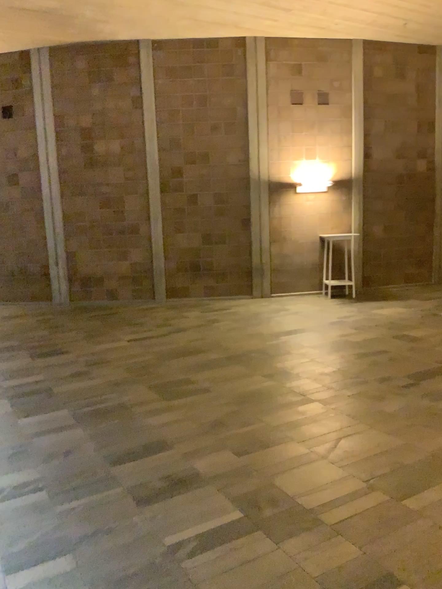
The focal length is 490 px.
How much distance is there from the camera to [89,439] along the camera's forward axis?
3537 mm

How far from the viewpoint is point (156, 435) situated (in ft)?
11.7

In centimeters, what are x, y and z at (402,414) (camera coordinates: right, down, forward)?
(140, 97, 377)

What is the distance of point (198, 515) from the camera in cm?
259

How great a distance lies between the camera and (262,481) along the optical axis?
2900 mm

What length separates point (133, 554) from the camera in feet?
7.58

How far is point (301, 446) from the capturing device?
10.9 ft

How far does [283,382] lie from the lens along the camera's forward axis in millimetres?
4613

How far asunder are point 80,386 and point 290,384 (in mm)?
1970

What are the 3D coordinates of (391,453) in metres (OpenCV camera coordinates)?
(1.11, 1.07, 3.19)

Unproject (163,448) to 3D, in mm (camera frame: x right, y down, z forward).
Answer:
(-385, 1095, 3350)

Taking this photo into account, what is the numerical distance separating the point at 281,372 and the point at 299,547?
2.60 meters

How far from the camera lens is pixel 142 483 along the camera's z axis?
2.93 metres

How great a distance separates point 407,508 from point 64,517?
182cm

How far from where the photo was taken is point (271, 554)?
2.28 meters
